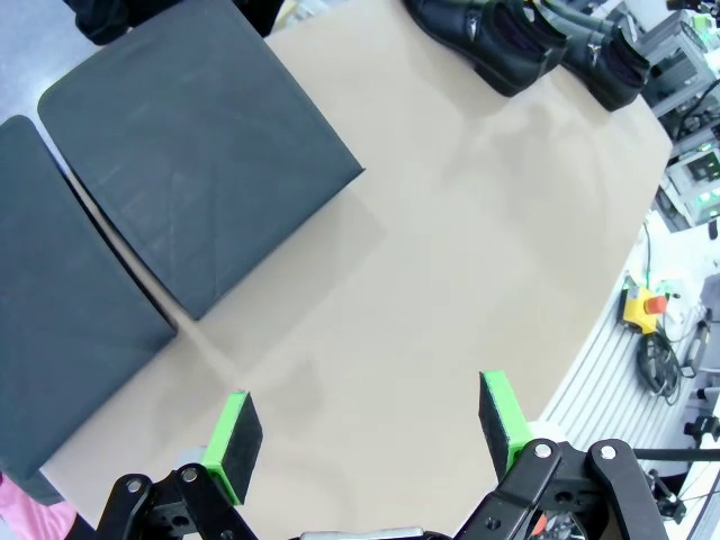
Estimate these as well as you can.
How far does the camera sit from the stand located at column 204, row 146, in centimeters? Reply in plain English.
The depth of the stand located at column 204, row 146 is 32.3 centimeters.
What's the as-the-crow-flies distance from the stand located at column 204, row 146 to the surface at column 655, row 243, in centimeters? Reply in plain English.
The Euclidean distance from the stand located at column 204, row 146 to the surface at column 655, row 243 measures 92.6 centimeters.
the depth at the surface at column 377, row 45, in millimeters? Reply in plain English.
Measured from the camera, the surface at column 377, row 45 is 503 millimeters away.
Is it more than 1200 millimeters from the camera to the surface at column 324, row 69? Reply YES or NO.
NO
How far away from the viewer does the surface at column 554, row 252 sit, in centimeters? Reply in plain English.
The surface at column 554, row 252 sits 52.8 centimeters from the camera.
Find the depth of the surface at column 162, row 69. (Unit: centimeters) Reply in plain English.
The surface at column 162, row 69 has a depth from the camera of 30.0 centimeters.
